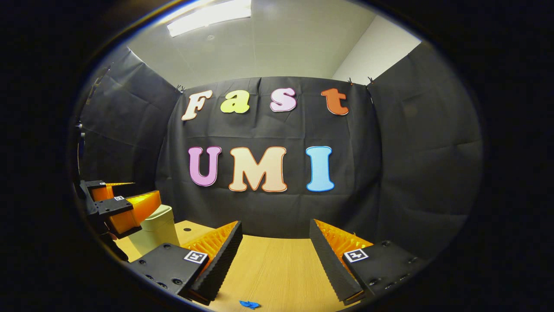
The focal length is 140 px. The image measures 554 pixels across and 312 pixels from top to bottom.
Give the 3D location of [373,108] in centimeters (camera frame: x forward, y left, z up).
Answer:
(81.4, -77.9, 54.3)

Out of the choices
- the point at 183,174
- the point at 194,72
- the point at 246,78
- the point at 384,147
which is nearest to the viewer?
the point at 384,147

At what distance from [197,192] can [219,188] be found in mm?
192

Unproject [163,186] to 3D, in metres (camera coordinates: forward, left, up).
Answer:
(0.942, 0.938, -0.169)

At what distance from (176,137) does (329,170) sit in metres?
1.230

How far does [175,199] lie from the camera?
2.952ft

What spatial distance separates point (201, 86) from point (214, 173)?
1195 millimetres

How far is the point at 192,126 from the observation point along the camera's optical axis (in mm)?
1001

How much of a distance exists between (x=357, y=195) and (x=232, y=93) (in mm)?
1277

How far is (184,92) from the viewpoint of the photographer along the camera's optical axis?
1210mm

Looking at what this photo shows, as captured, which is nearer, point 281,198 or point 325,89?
point 281,198

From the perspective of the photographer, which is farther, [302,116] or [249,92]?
[249,92]

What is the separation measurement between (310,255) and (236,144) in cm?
84.0

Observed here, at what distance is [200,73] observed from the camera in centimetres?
142.5

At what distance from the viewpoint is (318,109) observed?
2.888 feet

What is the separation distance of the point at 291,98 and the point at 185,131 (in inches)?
35.78

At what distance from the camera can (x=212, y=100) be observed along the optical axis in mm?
1055

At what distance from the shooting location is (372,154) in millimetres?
740

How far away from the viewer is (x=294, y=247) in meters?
0.642

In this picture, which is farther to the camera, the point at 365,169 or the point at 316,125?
the point at 316,125

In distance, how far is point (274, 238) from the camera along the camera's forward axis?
755 mm

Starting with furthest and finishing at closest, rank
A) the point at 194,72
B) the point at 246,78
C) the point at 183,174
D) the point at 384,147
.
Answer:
the point at 194,72
the point at 246,78
the point at 183,174
the point at 384,147

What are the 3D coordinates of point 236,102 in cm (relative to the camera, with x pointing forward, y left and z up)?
(100.2, 29.9, 61.4)
